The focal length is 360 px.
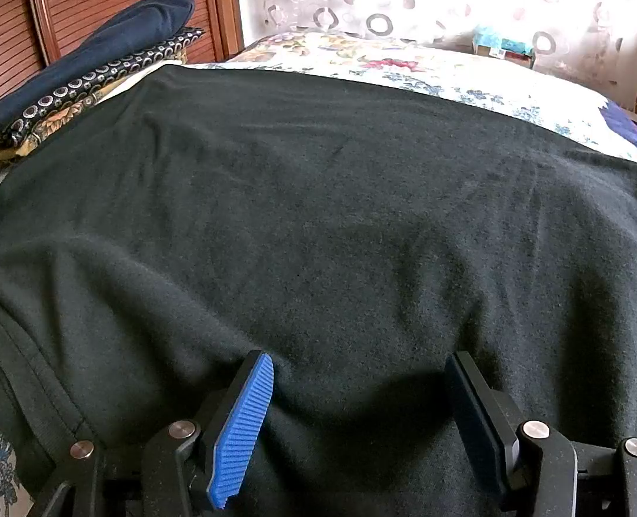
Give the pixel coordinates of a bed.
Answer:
(419, 73)

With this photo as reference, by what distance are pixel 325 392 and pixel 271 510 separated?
0.142 ft

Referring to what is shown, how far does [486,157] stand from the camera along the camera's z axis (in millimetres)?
183

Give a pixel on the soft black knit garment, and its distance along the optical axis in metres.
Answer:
(361, 232), 0.154 metres

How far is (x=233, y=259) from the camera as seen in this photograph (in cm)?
15.4

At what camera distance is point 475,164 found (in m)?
0.179

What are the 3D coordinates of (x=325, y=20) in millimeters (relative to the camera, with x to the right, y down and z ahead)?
(3, -1343, 1748)

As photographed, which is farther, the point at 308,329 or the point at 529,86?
the point at 529,86

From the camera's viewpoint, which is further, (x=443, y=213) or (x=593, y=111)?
(x=593, y=111)

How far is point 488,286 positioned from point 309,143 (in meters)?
0.126

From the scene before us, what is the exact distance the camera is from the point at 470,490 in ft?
0.287

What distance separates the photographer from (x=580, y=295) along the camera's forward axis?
0.120 metres

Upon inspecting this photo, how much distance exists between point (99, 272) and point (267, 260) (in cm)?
8.1

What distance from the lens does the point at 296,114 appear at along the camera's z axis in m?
0.225

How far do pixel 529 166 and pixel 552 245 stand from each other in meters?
0.059

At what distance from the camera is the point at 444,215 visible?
0.154m

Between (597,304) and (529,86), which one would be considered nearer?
(597,304)

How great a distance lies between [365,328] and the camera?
4.96 inches

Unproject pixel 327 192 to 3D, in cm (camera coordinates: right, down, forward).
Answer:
(0.4, -3.2, 17.4)
